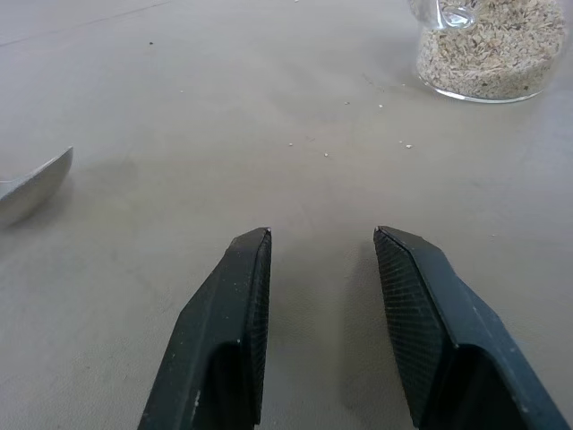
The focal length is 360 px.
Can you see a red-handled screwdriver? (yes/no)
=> No
